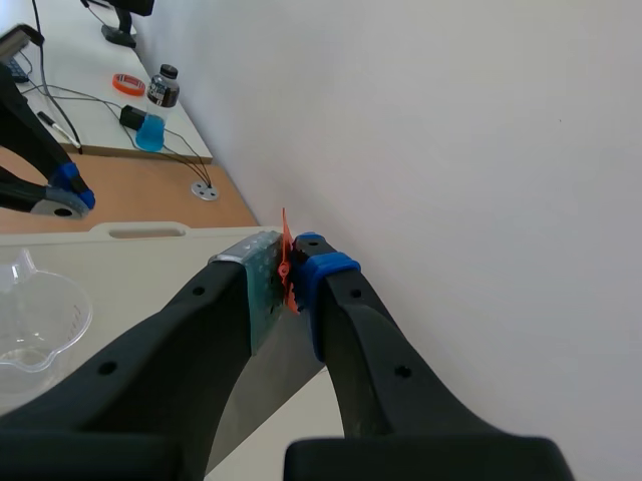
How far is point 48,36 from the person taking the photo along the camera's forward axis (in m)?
1.180

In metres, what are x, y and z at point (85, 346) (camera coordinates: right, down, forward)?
(-0.243, 0.109, 0.391)

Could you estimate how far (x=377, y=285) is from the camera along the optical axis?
78.1 cm

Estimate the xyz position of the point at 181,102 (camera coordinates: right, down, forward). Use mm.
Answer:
(-492, -456, 1313)

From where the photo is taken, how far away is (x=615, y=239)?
504mm

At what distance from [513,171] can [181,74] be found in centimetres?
113.8

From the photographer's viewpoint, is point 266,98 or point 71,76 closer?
point 266,98

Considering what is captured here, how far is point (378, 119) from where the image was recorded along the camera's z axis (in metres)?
0.750

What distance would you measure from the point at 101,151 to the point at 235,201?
34.0cm

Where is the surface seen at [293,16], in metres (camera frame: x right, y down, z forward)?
(-0.078, -0.510, 0.895)

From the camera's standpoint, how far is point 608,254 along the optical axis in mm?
511

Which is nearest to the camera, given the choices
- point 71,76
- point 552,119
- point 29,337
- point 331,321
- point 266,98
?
point 331,321

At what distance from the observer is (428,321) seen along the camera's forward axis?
2.312 feet

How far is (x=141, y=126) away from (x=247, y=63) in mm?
320

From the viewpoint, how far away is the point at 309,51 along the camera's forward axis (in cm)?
86.9

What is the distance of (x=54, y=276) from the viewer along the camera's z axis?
337 mm

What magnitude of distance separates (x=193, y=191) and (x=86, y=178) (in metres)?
0.237

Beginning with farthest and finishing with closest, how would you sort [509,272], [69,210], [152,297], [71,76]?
[71,76] > [509,272] > [152,297] > [69,210]

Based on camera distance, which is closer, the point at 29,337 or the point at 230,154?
the point at 29,337

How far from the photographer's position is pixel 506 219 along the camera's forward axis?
1.961 ft

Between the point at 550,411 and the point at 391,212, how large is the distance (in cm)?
40.6

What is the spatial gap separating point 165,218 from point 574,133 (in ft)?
2.596

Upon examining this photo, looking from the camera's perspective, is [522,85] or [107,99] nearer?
[522,85]
